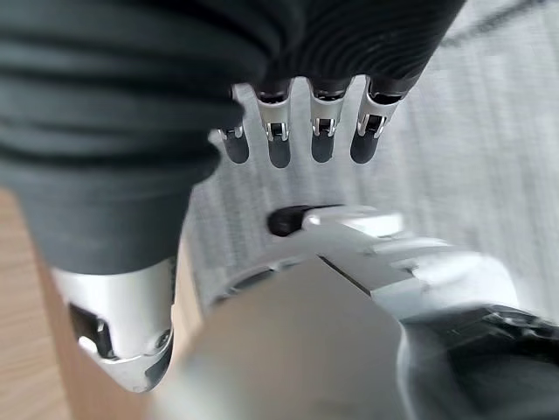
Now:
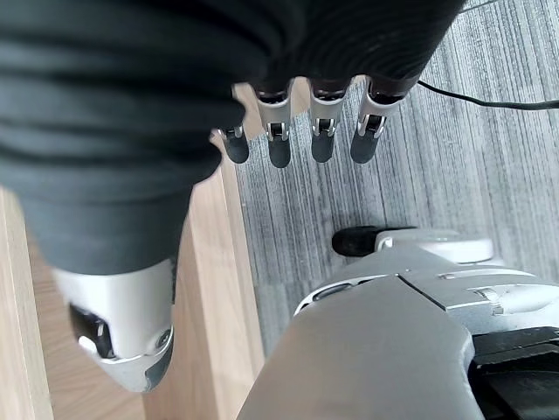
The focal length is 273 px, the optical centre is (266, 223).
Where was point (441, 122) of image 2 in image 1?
hidden
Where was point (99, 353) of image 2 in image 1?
on the gripper
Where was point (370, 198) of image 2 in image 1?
[306, 176]
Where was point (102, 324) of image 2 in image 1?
on the gripper
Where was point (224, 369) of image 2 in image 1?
hidden
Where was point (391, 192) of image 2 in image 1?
[325, 169]
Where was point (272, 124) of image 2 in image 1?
on the gripper
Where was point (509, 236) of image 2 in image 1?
[428, 208]
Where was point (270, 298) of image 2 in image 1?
[209, 283]
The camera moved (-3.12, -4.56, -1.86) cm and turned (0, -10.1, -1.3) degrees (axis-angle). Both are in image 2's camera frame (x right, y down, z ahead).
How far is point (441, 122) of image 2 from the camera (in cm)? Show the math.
In image 1: hidden, so can't triangulate
Depth by eye ≈ 54.7 cm
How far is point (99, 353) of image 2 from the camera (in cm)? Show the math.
In image 1: it moves with the camera, so can't triangulate
Depth by eye ≈ 7.4 cm
